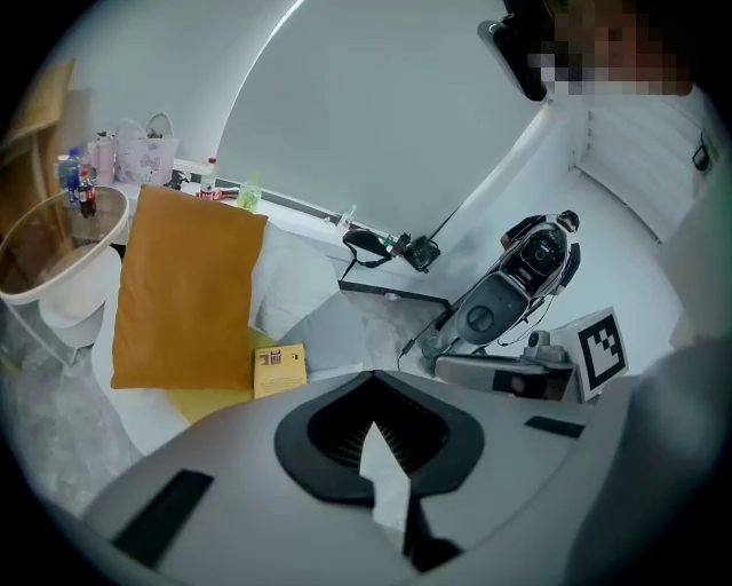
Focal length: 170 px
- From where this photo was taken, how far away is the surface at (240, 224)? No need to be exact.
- 41 centimeters
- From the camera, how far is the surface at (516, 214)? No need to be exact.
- 150 centimeters
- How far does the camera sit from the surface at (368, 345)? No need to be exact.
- 116 centimeters
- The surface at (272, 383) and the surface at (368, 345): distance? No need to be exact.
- 77 centimeters
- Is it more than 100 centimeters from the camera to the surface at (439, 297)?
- yes
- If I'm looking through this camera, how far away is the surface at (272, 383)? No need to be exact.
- 44 centimeters
